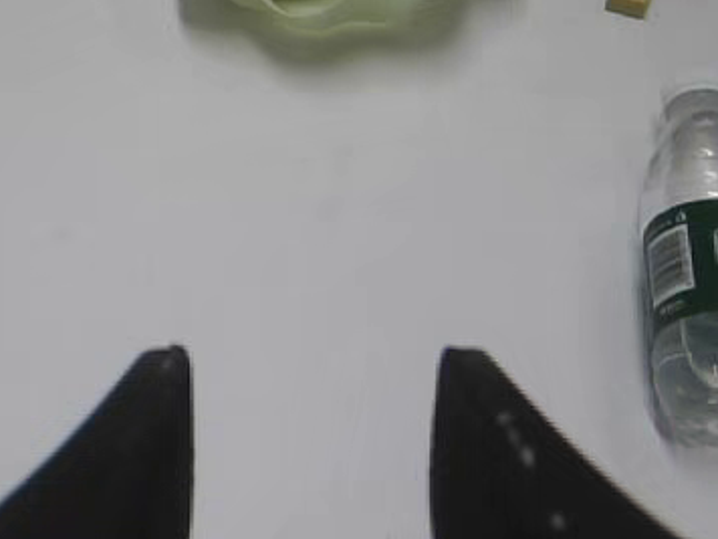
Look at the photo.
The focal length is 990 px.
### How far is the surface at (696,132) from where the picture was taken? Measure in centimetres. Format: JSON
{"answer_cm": 44.3}

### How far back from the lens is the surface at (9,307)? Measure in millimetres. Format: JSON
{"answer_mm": 416}

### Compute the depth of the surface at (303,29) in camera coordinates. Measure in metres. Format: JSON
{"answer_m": 0.521}

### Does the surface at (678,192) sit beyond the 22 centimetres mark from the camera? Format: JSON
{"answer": true}

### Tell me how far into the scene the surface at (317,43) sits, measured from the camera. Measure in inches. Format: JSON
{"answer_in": 20.8}

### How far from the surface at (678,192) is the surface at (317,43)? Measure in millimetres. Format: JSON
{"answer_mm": 209}

